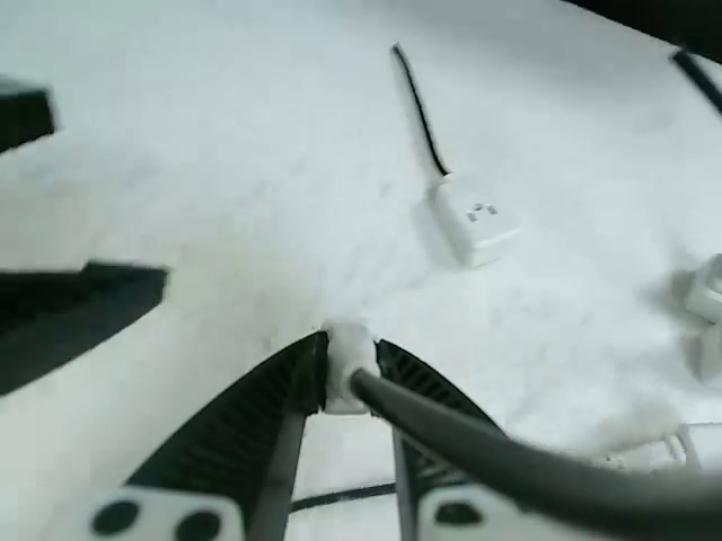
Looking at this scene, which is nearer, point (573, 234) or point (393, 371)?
point (393, 371)

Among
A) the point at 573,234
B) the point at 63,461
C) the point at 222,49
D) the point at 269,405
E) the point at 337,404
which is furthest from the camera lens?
the point at 222,49

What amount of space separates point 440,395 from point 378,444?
0.418ft

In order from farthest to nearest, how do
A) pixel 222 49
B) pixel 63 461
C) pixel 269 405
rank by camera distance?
pixel 222 49 > pixel 63 461 > pixel 269 405

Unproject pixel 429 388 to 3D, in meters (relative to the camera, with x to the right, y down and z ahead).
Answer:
(0.013, 0.026, 0.113)

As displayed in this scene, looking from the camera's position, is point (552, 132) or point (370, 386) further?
point (552, 132)

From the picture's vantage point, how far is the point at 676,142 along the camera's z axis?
31.5 centimetres

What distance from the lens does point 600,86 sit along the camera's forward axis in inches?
13.19

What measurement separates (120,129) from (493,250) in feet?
0.749

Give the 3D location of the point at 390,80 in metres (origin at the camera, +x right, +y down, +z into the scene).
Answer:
(0.013, -0.123, 0.330)

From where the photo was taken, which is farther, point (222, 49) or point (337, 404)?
point (222, 49)

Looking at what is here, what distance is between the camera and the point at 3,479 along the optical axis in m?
0.215

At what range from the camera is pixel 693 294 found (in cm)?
26.3

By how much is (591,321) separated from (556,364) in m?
0.031

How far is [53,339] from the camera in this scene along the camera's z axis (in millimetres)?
83

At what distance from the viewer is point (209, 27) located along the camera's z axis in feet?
1.134

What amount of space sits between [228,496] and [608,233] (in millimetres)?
261

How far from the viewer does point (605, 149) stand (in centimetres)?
31.1

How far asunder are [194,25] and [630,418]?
1.156ft

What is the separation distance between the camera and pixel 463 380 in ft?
0.792

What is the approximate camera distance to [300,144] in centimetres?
30.3

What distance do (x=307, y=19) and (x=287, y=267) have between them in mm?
193

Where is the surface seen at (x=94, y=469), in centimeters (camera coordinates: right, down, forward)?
(-11.9, 8.5, 21.9)
